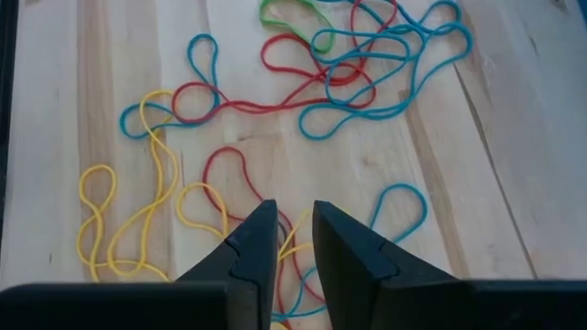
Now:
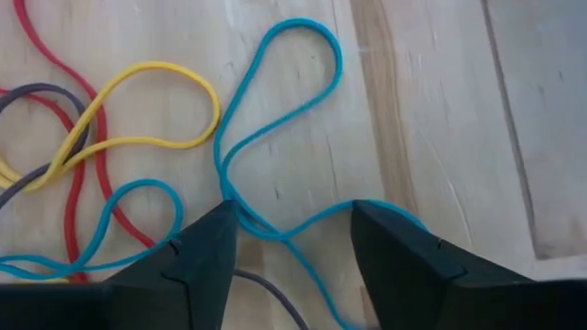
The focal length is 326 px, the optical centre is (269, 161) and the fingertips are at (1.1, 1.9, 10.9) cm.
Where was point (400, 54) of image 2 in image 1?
[451, 195]
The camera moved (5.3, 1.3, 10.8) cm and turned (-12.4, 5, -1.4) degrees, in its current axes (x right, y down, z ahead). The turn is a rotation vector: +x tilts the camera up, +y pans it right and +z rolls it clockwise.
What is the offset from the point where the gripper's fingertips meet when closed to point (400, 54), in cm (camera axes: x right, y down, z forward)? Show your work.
Match in image 1: (451, 195)
Lens distortion: small
Corrected for the turn = (451, 195) rotated by (12.4, -5, 1.4) degrees = (415, 128)
Parallax in y = 128 - 54 = 74 px
Pixels from centre = 128 - 161 = -33 px
Depth = (focal length · move down - pixels from centre · move ahead) / parallax = (326 · 1.3 - (-33) · 10.8) / 74 = (423.8 - (-356.4)) / 74 = 780.2 / 74 = 10.5 cm
Right of the camera = (x - centre x) · depth / focal length = (400 - 269) · 10.5 / 326 = 4.2 cm
Down from the camera = (y - centre y) · depth / focal length = (54 - 161) · 10.5 / 326 = -3.4 cm
From the fingertips = (right, down, depth) - fingertips = (4.2, -3.4, 10.5) - (1.1, 1.9, 10.9) = (3.1, -5.3, -0.4) cm
Between the fingers? no
